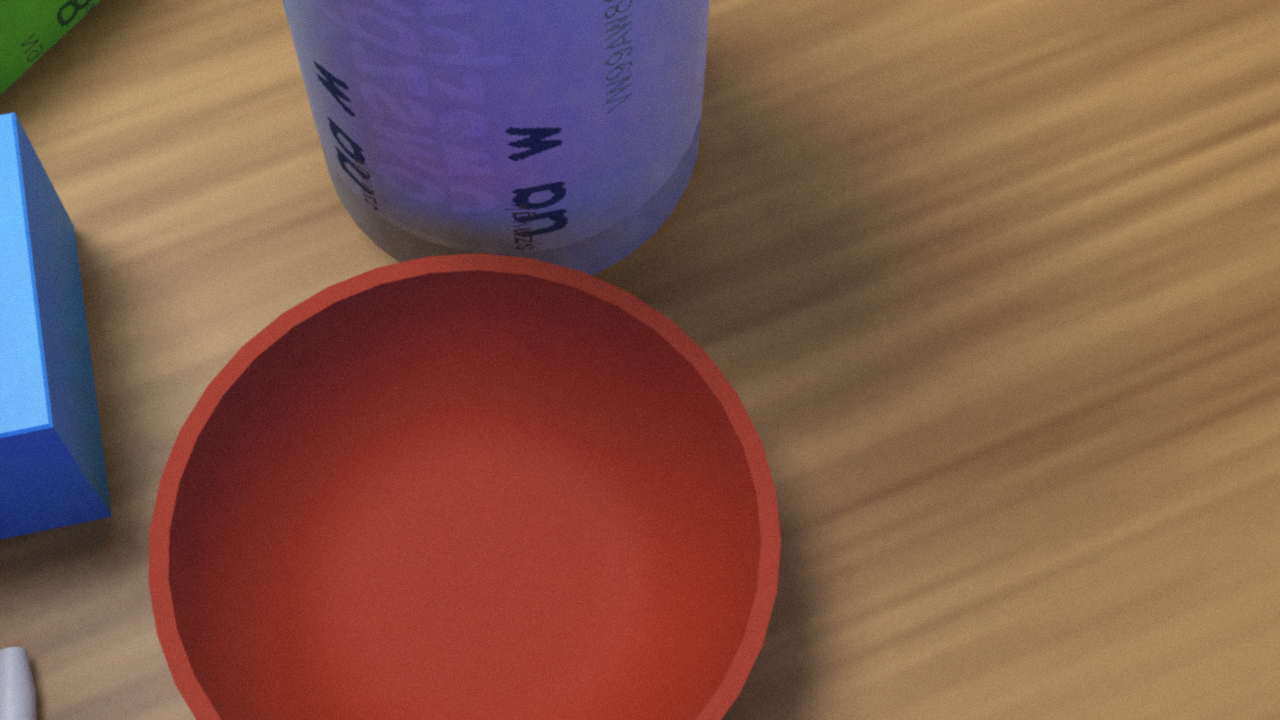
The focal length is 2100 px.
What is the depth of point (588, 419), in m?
0.346
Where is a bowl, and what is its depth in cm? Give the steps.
Position in the image: (465, 509)
Edge pixels: (159, 486), (774, 486)
Span in the image = 774 - 159 = 615 px
Real span ≈ 9.4 cm
Depth = focal length * real span / span in the image = 2100 * 9.4 / 615 = 32.1 cm
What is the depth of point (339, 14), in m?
0.298
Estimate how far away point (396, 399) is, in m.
0.347
